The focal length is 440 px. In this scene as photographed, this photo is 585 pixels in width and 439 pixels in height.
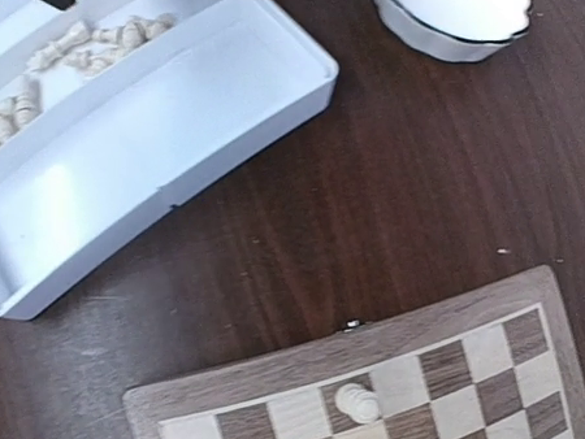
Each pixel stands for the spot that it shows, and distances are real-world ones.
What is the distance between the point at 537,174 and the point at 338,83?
0.562 ft

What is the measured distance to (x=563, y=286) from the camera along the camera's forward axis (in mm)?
287

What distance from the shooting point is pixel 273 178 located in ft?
0.969

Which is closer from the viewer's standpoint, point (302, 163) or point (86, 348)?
point (86, 348)

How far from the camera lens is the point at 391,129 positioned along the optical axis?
311 mm

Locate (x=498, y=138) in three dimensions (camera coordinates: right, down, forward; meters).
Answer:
(0.161, -0.064, 0.316)

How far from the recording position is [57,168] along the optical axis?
0.285m

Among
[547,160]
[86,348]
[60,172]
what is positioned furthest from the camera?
[547,160]

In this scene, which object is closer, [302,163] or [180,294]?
[180,294]

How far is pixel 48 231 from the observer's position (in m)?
0.272

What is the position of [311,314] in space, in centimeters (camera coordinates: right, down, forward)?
(1.2, 6.0, 27.2)

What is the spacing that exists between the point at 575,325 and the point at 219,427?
0.864 ft

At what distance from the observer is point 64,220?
27.5cm

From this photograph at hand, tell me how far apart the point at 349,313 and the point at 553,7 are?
37.9 centimetres

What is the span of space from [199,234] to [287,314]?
77 mm

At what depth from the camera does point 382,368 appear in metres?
0.242

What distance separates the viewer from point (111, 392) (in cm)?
25.0

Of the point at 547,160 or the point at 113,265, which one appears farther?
the point at 547,160

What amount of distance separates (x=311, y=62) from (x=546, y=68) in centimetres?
22.8

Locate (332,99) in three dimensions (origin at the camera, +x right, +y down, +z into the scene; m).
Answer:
(0.029, -0.088, 0.315)

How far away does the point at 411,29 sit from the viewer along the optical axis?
0.302 metres

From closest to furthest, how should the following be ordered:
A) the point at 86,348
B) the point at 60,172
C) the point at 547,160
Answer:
the point at 86,348 < the point at 60,172 < the point at 547,160

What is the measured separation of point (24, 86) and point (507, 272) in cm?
39.4
